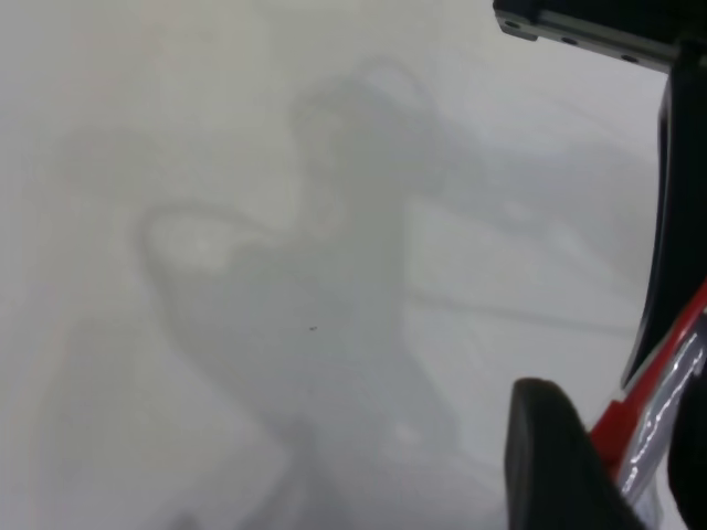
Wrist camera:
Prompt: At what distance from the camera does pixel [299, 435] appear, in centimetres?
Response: 27.9

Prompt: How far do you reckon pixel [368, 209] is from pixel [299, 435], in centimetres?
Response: 12.3

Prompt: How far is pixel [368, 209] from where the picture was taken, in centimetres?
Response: 34.6

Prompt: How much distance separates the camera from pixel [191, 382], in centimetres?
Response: 26.9

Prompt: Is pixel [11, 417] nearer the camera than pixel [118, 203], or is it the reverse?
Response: pixel [11, 417]

